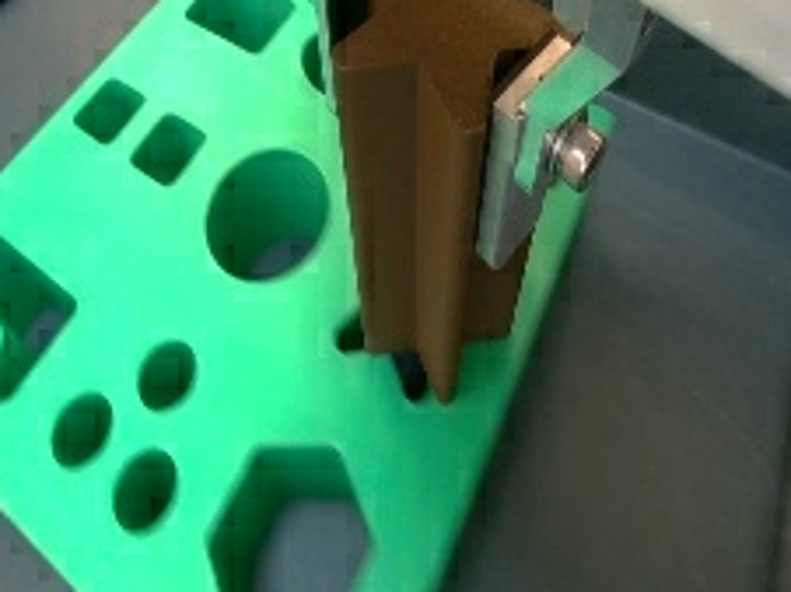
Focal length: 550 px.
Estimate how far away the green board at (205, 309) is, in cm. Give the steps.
True size ≈ 22.7 cm
Endpoints: (21, 157), (461, 520)
Apparent size = √((461 − 21)² + (520 − 157)²) = 570 px
Depth = focal length × true size ÷ apparent size = 550 × 22.7 ÷ 570 = 21.9 cm
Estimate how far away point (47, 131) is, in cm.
25.4
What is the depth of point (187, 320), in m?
0.209
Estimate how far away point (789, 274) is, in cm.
26.5
